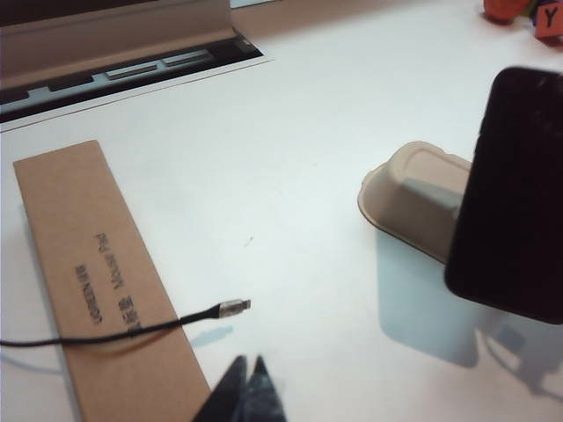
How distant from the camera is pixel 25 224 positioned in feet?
1.199

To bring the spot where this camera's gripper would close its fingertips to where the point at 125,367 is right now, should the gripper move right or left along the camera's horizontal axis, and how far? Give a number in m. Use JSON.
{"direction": "left", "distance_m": 0.087}

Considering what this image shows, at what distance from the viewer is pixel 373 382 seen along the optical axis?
0.311 meters

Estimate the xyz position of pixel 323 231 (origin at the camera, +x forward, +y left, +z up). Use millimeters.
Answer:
(397, -34, -19)

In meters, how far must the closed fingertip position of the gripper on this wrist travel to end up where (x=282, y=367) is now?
0.231

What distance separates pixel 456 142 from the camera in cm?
50.9

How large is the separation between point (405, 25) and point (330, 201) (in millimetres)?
450

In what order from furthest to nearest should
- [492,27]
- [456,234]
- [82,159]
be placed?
[492,27] → [82,159] → [456,234]

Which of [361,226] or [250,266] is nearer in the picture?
[250,266]

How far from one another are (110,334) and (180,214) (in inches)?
6.46

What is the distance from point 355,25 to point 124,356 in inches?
24.89

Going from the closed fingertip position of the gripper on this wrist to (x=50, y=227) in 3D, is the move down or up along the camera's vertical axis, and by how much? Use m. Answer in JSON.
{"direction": "up", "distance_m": 0.027}

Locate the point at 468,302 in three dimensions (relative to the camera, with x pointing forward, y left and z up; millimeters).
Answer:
(365, -163, -83)

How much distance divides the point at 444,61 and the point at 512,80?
40.8cm

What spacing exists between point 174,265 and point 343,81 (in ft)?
1.199

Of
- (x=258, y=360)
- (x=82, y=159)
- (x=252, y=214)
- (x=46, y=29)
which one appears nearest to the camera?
(x=258, y=360)

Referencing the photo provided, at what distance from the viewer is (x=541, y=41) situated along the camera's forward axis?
71.7cm

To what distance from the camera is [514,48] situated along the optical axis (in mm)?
689

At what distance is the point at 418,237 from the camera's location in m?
0.393

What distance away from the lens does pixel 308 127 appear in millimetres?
497

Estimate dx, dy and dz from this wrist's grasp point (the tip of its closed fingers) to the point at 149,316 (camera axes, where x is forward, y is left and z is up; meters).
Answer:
(0.160, 0.080, -0.029)

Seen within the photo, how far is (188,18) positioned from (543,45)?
61.1 centimetres

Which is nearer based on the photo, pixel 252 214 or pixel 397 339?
pixel 397 339

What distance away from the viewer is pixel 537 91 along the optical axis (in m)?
0.260

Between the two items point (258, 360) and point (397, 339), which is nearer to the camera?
point (258, 360)

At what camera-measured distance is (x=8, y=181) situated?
0.394 metres

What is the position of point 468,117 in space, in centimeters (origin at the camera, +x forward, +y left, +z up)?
(54.6, -24.4, 12.9)
